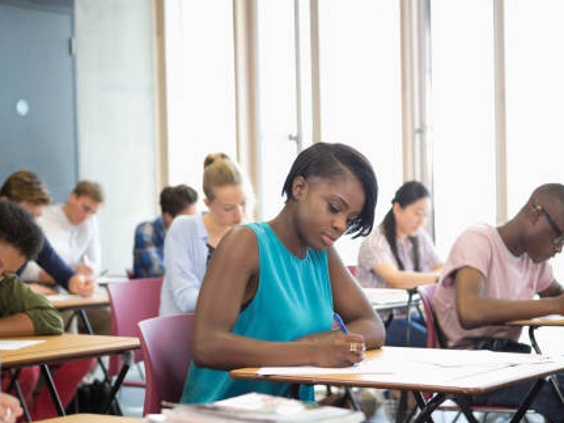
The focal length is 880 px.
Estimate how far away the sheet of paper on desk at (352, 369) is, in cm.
193.6
